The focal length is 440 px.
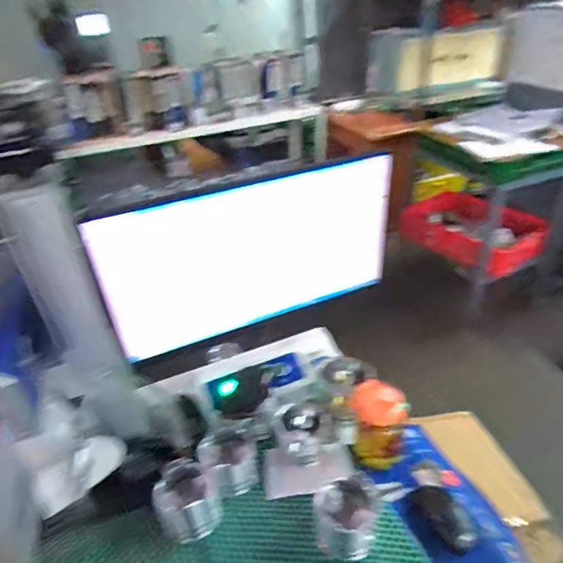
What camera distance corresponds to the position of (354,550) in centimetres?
65.8

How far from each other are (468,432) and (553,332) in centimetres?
81.8

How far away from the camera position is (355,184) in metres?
0.744

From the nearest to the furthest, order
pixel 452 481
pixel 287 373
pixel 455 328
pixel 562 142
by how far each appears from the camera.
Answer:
1. pixel 452 481
2. pixel 287 373
3. pixel 562 142
4. pixel 455 328

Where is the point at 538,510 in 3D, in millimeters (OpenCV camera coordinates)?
(867, 771, 1470)

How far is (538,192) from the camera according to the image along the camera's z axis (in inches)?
82.14

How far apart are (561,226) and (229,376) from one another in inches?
82.53

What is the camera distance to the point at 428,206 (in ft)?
8.458

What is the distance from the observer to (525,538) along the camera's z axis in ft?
4.779

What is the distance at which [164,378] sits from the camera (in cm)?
106.6

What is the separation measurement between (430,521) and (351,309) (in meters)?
1.564

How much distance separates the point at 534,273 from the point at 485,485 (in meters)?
1.354

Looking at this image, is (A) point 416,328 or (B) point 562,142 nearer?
(B) point 562,142

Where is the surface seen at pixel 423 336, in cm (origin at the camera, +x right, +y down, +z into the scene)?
(74.6, 28.8, 229.6)

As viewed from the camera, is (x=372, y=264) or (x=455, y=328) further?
(x=455, y=328)

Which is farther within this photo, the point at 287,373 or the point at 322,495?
the point at 287,373

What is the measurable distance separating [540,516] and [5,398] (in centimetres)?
166.4

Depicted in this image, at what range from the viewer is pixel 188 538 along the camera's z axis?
2.313ft

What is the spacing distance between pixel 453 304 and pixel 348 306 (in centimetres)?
54.2

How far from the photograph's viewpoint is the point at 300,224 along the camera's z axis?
75.3cm

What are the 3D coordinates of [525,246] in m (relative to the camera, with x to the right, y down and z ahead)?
(1.213, -0.174, 2.170)

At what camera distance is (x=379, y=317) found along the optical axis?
2281 mm

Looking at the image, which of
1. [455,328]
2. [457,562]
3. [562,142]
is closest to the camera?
[457,562]
